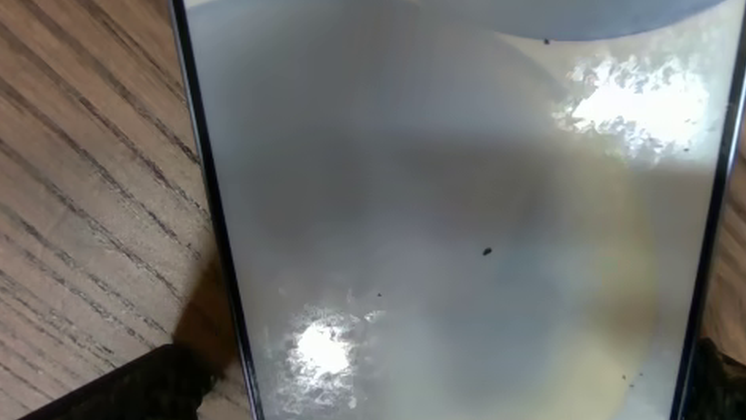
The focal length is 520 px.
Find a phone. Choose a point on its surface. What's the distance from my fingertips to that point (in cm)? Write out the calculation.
Where the fingertips would meet: pixel (439, 373), depth ≈ 9.5 cm
Phone: pixel (466, 64), depth ≈ 7.2 cm
Forward = object depth − fingertip depth = 7.2 − 9.5 = -2.3 cm
Right of the fingertips ≈ 0.4 cm
Down from the fingertips ≈ -5.1 cm
Total distance = √(forward² + right² + down²) = √((-2.3)² + 0.4² + (-5.1)²) = 5.6 cm
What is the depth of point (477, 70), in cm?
7.3
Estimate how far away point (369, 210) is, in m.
0.081
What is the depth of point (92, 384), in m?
0.074
